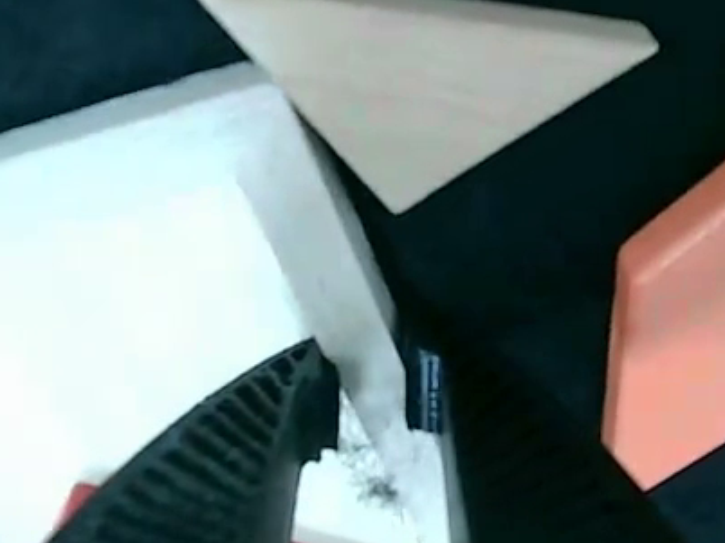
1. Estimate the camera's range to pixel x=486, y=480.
Approximately 94 millimeters.
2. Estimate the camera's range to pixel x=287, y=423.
Approximately 105 millimeters.
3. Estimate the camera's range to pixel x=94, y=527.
Approximately 90 millimeters.
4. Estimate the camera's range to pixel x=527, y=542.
Approximately 86 millimeters.
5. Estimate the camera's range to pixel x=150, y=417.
Approximately 132 millimeters.
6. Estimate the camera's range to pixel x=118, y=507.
Approximately 93 millimeters.
